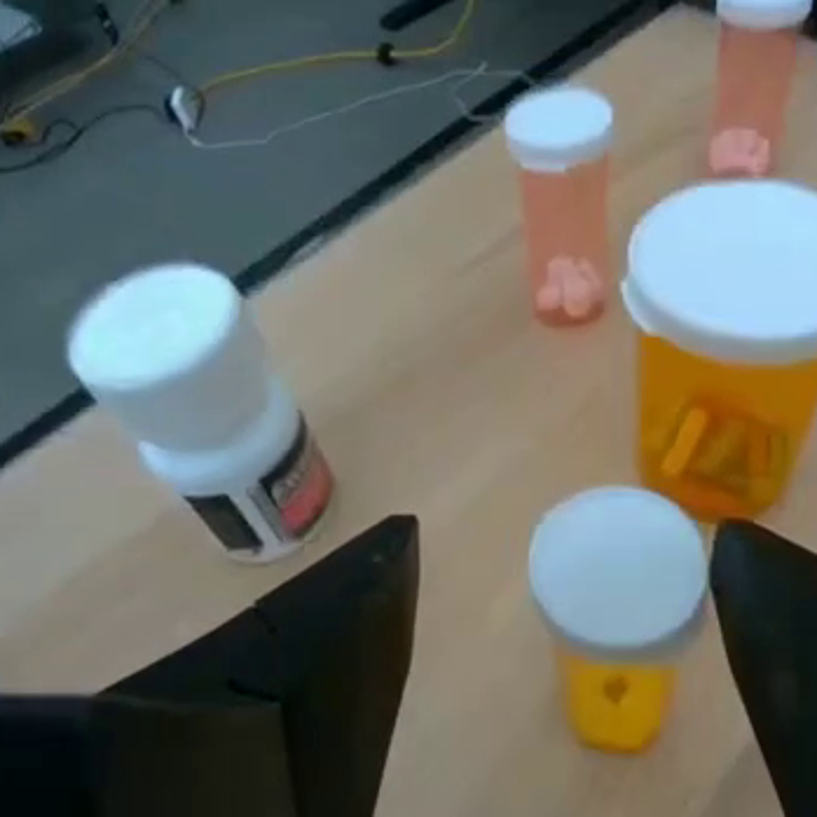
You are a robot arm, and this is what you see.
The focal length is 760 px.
After a left-right flip of the image, is the small orange bottle seen at column 619, row 616 to the left or right of the large orange bottle seen at column 745, row 340? right
Is it wrong to say the large orange bottle seen at column 745, row 340 isn't to the right of the small orange bottle seen at column 619, row 616? yes
